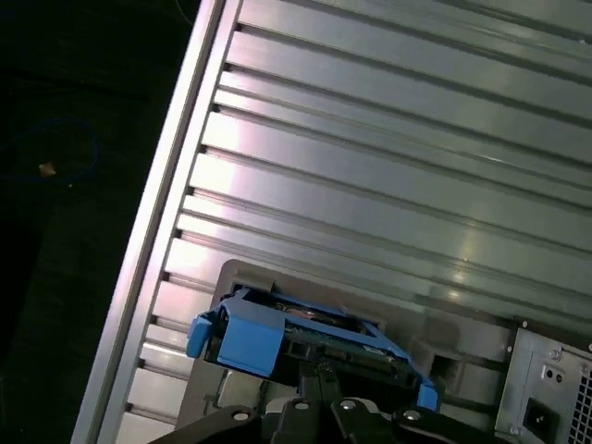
The spot at pixel [380, 72] is it farther from camera than the spot at pixel [146, 49]?
No
Judging by depth only, is the spot at pixel [105, 55] nearer to the viewer than the spot at pixel [369, 314]?
No
Compare the spot at pixel [41, 253] with the spot at pixel [166, 344]: which one is closer to the camera?
The spot at pixel [166, 344]
